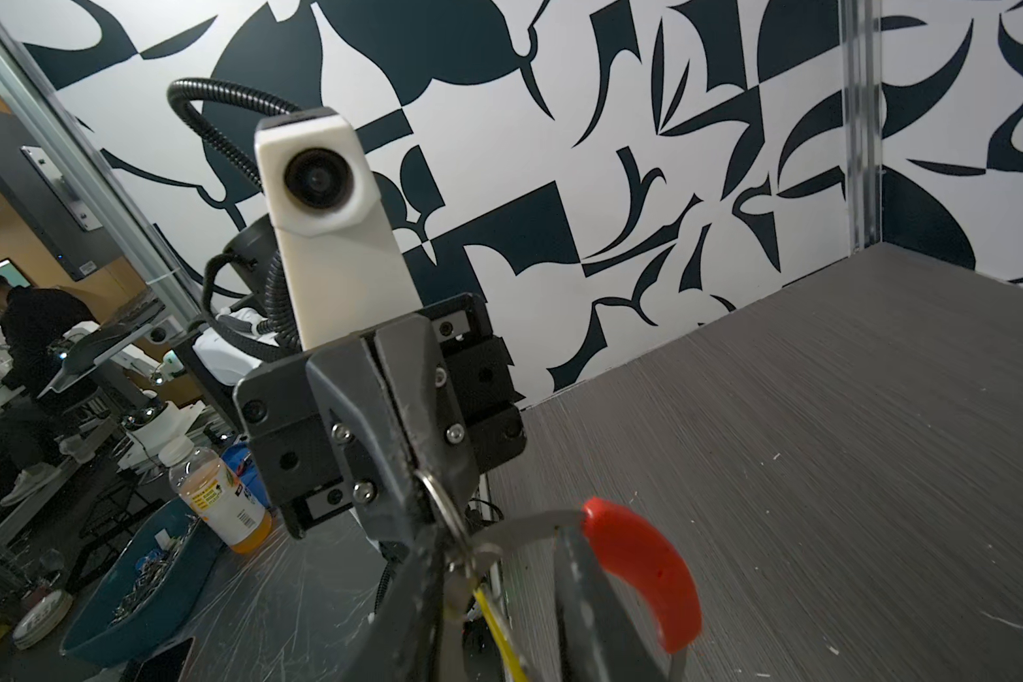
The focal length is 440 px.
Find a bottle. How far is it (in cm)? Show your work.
Location: (206, 484)
Edge pixels: (167, 443), (261, 542)
Span in pixels = √((261 − 167)² + (542 − 443)²) = 137 px
Real span ≈ 20.2 cm
Distance from the camera = focal length × real span / span in pixels = 440 × 20.2 / 137 = 64.9 cm
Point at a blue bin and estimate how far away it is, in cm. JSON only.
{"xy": [101, 645], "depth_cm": 57.1}
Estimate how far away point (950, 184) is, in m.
0.609
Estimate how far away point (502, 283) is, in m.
0.706
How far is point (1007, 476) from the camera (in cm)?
39.3
